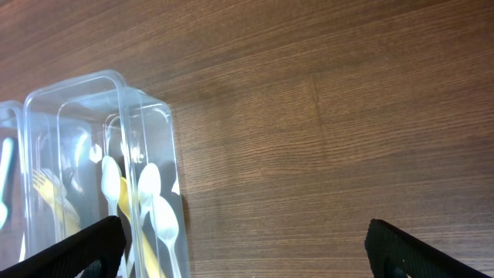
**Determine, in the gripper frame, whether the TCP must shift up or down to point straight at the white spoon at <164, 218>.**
down

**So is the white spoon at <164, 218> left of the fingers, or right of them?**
left

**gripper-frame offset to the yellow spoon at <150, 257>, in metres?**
left: 0.12, down: 0.20, forward: 0.15

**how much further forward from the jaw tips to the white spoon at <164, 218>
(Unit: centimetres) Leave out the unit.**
16

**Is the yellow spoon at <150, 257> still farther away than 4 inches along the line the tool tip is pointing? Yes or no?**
yes

